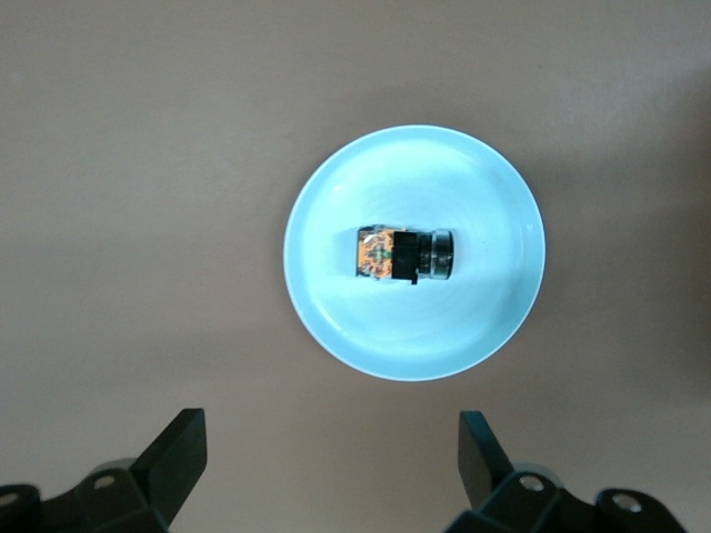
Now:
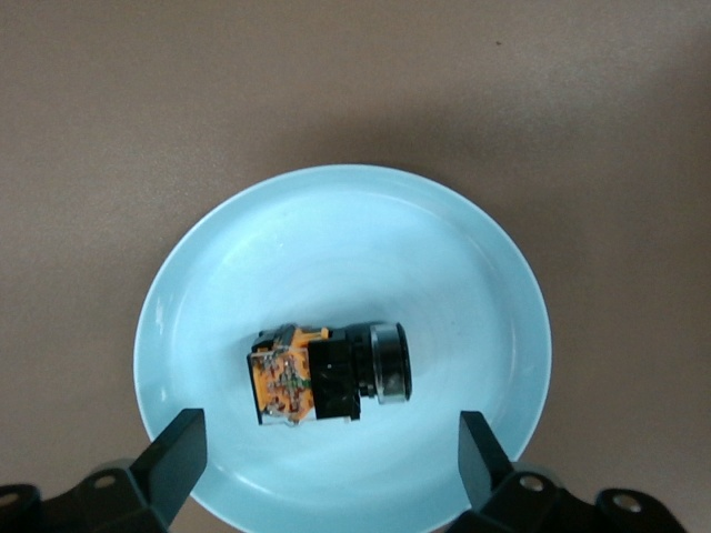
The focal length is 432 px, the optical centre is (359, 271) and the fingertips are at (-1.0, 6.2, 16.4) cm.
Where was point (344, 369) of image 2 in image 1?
[413, 250]
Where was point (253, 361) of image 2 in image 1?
[360, 235]
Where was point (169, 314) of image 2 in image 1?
[310, 205]
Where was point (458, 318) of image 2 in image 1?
[487, 239]
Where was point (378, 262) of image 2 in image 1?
[442, 194]
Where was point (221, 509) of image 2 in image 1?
[318, 332]
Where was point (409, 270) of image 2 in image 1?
[461, 202]
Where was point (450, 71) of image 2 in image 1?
[507, 80]
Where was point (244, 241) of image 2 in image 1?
[363, 167]
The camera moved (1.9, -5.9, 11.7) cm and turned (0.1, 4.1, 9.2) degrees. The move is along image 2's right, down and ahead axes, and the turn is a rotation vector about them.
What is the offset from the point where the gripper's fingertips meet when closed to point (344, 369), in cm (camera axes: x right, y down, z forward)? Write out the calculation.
Same point in image 1: (413, 250)
Lens distortion: small
Corrected for the turn = (413, 250) rotated by (-0.1, -4.1, -9.2) degrees = (378, 245)
Shift in y = 245 − 369 = -124 px
Pixels from centre = 245 − 271 = -26 px
Depth = (focal length × move down − pixels from centre × move ahead) / shift = (432 × (-5.9) − (-26) × 11.7) / (-124) = (-2548.8 − (-304.2)) / (-124) = -2244.6 / (-124) = 18.1 cm
Right of the camera = (x − centre x) × depth / focal length = (344 − 359) × 18.1 / 432 = -0.6 cm
Down from the camera = (y − centre y) × depth / focal length = (369 − 271) × 18.1 / 432 = 4.1 cm
From the fingertips = (right, down, depth) − fingertips = (-0.6, 4.1, 18.1) − (-1.0, 6.2, 16.4) = (0.4, -2.1, 1.7) cm
Between the fingers? no
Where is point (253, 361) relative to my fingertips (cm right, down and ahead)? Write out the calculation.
Same point in image 1: (360, 235)
Lens distortion: small
Corrected for the turn = (360, 235) rotated by (-0.1, -4.1, -9.2) degrees = (323, 238)
Shift in y = 238 − 361 = -123 px
Pixels from centre = 238 − 271 = -33 px
Depth = (focal length × move down − pixels from centre × move ahead) / shift = (432 × (-5.9) − (-33) × 11.7) / (-123) = (-2548.8 − (-386.1)) / (-123) = -2162.7 / (-123) = 17.6 cm
Right of the camera = (x − centre x) × depth / focal length = (253 − 359) × 17.6 / 432 = -4.3 cm
Down from the camera = (y − centre y) × depth / focal length = (361 − 271) × 17.6 / 432 = 3.7 cm
From the fingertips = (right, down, depth) − fingertips = (-4.3, 3.7, 17.6) − (-1.0, 6.2, 16.4) = (-3.3, -2.5, 1.2) cm
Between the fingers? no
